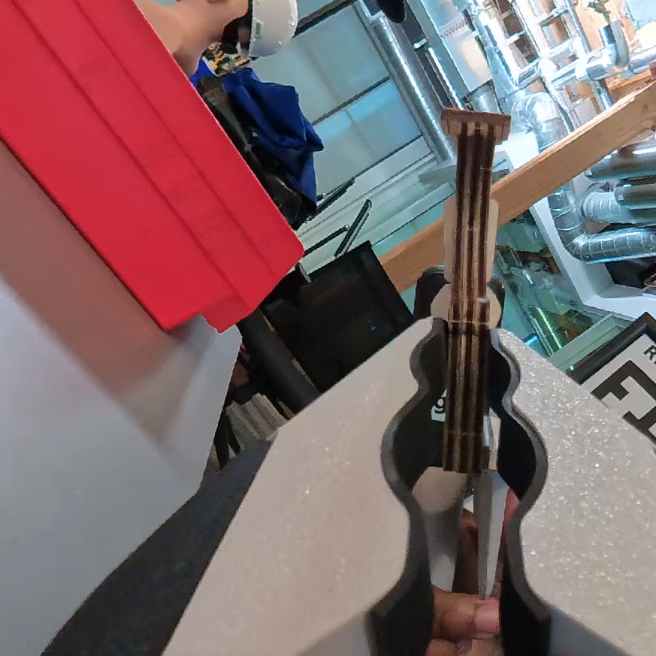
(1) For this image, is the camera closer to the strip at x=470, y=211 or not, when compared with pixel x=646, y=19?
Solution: Yes
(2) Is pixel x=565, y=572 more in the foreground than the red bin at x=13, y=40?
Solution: Yes
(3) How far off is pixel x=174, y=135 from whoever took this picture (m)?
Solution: I'd say 0.394 m.
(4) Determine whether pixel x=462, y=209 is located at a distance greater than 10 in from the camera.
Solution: No
